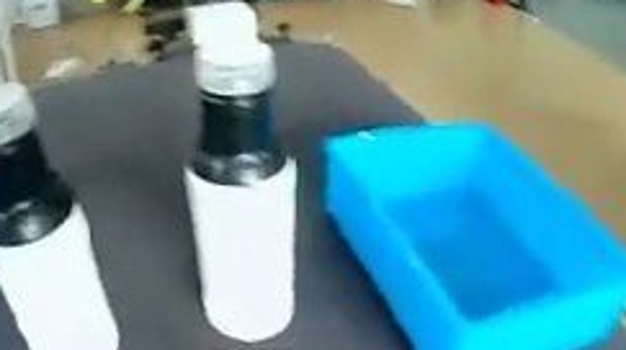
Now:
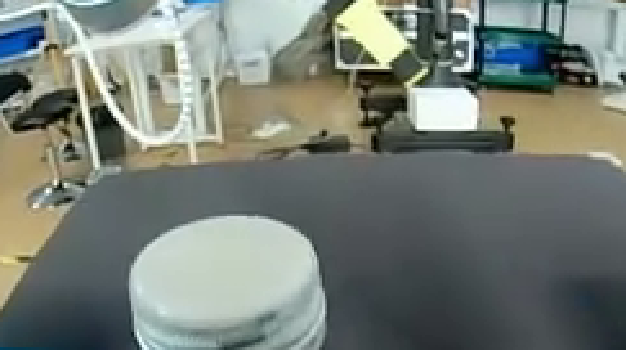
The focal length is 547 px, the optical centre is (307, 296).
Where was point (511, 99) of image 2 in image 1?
[291, 6]
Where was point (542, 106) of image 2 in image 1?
[323, 10]
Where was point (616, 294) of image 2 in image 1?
[307, 134]
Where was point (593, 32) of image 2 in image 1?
out of view
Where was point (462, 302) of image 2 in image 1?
[184, 155]
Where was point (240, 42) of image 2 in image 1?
out of view
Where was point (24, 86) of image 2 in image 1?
out of view
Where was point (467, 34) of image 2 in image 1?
out of view
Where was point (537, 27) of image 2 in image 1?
out of view
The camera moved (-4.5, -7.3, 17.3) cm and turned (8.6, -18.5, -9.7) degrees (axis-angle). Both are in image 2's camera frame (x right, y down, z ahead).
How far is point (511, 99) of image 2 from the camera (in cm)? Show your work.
In image 1: (291, 6)
Lens distortion: too large to triangulate
Depth ~ 328.8 cm
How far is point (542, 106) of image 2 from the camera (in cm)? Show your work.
In image 1: (323, 10)
Lens distortion: too large to triangulate
Depth ~ 313.7 cm
